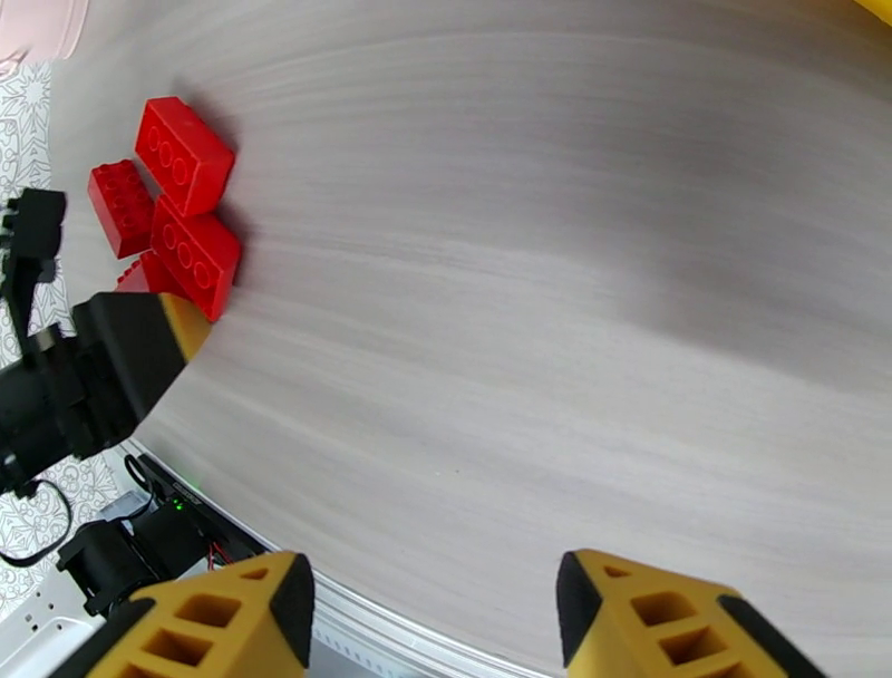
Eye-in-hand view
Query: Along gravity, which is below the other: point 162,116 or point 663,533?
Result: point 663,533
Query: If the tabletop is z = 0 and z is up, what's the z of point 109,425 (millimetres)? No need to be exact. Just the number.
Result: 85
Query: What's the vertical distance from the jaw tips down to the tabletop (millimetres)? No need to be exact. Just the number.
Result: 79
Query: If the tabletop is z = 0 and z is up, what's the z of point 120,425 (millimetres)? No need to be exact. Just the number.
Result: 80
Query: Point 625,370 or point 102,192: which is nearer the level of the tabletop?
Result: point 625,370
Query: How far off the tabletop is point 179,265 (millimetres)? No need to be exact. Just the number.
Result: 20
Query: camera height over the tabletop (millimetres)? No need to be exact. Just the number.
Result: 135
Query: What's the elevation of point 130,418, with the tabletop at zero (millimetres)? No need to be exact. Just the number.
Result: 74
